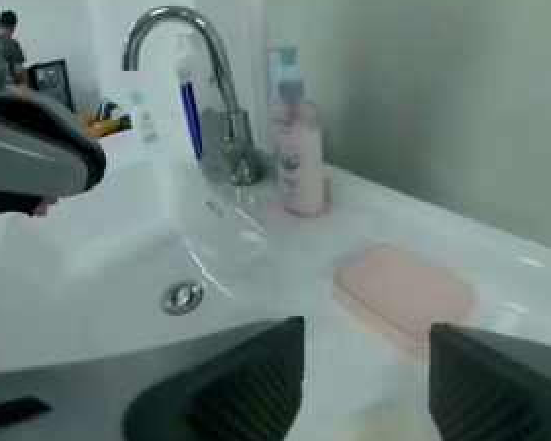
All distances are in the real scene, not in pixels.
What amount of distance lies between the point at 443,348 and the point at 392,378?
0.490 feet

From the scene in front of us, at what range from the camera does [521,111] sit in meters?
0.298

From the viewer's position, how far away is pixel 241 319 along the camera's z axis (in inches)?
17.16

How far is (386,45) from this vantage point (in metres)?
0.419

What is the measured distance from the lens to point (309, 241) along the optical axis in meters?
0.340

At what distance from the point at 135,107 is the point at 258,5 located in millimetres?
362

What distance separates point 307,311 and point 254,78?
0.581 meters

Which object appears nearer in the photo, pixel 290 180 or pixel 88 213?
pixel 290 180

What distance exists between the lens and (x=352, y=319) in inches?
10.36

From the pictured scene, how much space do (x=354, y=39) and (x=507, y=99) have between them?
283 mm

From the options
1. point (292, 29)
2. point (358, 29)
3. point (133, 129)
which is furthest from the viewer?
point (133, 129)

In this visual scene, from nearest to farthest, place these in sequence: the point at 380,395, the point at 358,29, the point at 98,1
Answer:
1. the point at 380,395
2. the point at 358,29
3. the point at 98,1

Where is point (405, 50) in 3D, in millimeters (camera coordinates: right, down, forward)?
(190, -264, 398)

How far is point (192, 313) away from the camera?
462mm

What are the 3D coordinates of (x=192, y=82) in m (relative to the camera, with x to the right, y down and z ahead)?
(-0.135, -0.205, 0.455)

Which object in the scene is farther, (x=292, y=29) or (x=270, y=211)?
(x=292, y=29)

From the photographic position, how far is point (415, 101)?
42.4 cm

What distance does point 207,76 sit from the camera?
1.495ft

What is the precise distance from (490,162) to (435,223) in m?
0.202

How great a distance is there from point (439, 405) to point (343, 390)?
0.140 m

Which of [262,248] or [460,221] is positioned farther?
[262,248]

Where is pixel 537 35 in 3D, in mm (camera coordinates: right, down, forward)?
(305, -221, 237)

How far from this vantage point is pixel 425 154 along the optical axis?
45.3 cm
